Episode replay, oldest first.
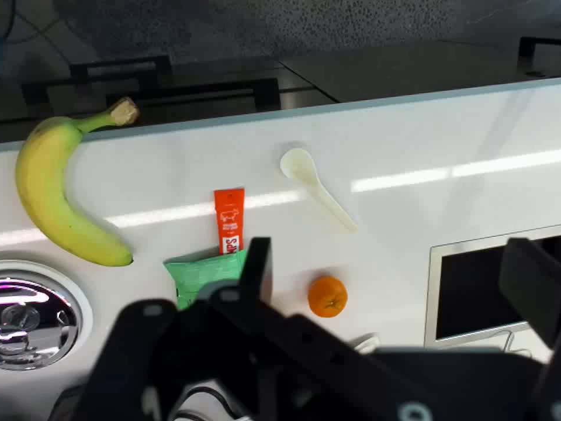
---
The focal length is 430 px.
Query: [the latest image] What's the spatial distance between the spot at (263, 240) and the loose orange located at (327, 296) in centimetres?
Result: 41.9 centimetres.
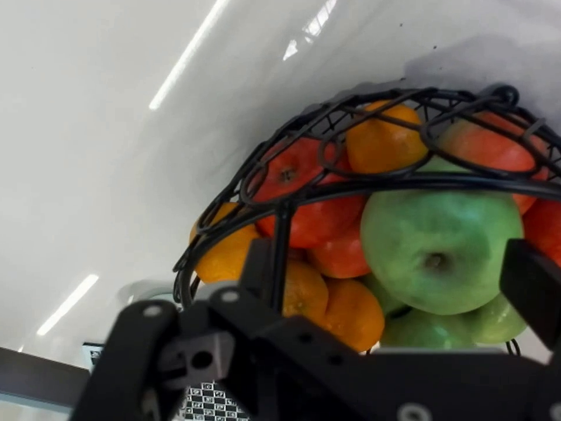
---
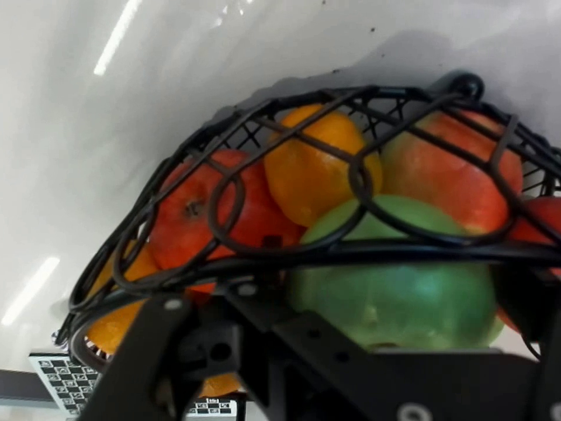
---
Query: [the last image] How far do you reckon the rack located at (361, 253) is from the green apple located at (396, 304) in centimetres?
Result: 1.9 centimetres.
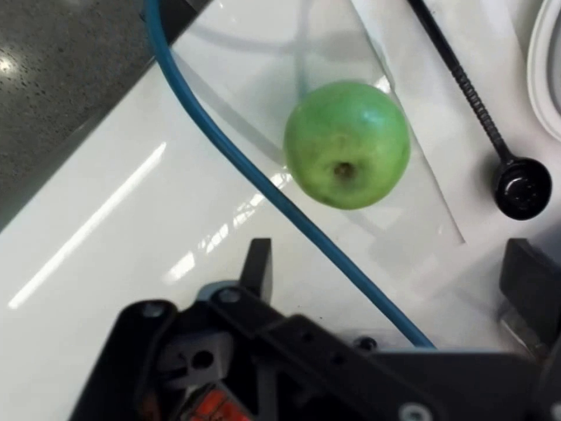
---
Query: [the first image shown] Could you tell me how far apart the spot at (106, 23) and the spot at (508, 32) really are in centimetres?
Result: 118.6 centimetres.
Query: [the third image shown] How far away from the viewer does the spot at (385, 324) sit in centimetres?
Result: 12.2 centimetres.
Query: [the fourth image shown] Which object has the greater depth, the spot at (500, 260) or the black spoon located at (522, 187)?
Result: The spot at (500, 260).
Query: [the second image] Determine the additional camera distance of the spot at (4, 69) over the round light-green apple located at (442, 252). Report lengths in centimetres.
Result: 11.9 centimetres.
